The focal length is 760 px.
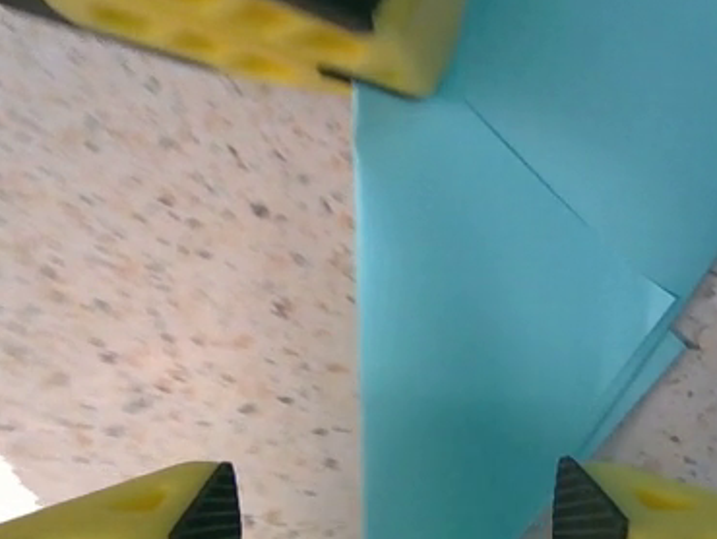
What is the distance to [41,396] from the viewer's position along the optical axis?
0.562ft

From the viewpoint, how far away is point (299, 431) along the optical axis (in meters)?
0.161

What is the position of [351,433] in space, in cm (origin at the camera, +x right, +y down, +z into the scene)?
(-0.1, 3.4, 15.9)

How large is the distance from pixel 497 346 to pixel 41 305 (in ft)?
0.342

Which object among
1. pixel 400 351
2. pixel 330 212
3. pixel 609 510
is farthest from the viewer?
pixel 330 212

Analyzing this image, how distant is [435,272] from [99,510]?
86mm

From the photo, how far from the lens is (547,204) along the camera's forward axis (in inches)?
6.06

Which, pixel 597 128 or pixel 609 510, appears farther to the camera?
pixel 597 128

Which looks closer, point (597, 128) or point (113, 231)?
point (597, 128)

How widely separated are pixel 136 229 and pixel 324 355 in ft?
0.180

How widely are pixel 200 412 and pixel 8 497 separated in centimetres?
4.4

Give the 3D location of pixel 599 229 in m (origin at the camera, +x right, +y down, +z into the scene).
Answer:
(0.050, -0.008, 0.155)

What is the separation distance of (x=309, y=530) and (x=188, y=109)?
0.102 m

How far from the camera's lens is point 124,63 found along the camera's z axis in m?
0.194

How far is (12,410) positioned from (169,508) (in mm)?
109

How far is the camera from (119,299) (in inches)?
6.90

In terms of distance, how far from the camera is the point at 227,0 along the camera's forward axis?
0.091 metres

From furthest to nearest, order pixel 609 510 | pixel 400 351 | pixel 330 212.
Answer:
pixel 330 212 > pixel 400 351 > pixel 609 510

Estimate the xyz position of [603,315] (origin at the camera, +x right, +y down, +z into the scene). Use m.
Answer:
(0.050, 0.009, 0.153)

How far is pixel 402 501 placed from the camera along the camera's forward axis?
149 mm

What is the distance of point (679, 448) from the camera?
14.9 cm

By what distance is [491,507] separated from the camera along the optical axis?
14.9 centimetres
